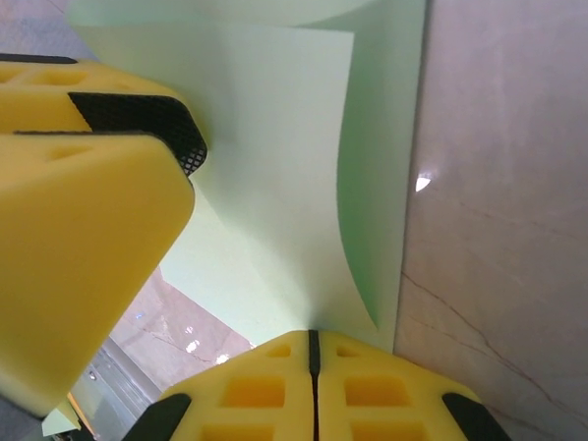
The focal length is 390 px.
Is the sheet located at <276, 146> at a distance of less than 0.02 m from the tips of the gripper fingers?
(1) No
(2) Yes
(1)
